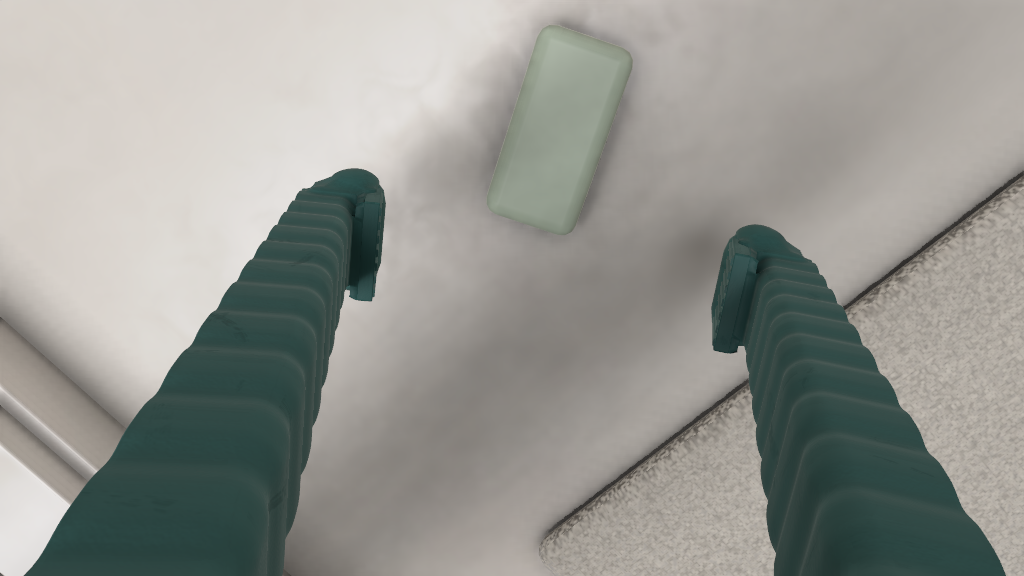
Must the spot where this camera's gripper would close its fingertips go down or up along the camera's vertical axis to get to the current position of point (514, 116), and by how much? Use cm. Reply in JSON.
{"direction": "up", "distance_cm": 7.3}

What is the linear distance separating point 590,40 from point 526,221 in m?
0.095

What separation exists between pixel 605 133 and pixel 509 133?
0.159 feet

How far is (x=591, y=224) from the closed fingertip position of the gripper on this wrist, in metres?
0.108

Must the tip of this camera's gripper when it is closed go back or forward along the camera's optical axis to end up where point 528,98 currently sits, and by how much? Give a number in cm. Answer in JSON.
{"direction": "forward", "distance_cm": 6.3}

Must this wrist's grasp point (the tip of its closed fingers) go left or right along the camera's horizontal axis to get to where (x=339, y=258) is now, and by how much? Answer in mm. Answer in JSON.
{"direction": "left", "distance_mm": 66}

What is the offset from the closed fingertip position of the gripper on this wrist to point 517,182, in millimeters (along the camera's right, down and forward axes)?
(-13, -41, 74)

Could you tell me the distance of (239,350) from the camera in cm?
13.2

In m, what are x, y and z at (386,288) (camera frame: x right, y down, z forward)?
(-0.072, 0.000, 0.423)

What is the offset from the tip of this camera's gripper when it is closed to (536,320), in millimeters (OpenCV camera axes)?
(-1, 32, 120)

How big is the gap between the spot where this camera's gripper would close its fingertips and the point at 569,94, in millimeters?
103

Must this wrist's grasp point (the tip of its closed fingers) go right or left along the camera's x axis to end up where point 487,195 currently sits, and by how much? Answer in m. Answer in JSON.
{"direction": "left", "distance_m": 0.028}

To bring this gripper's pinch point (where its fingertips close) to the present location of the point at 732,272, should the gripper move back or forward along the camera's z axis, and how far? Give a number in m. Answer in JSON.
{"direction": "back", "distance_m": 0.039}

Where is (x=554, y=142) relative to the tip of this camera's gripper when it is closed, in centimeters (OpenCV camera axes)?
(0.6, -6.0, 6.8)

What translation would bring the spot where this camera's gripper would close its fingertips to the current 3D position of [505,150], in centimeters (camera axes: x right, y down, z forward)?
(-1.9, -5.7, 7.3)

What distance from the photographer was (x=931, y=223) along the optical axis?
0.394 meters

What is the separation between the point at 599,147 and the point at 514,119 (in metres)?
0.045

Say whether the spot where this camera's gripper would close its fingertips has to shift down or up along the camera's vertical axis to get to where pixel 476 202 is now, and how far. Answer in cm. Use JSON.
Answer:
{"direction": "up", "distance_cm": 3.4}

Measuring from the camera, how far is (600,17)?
0.374m

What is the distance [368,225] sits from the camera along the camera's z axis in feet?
0.871
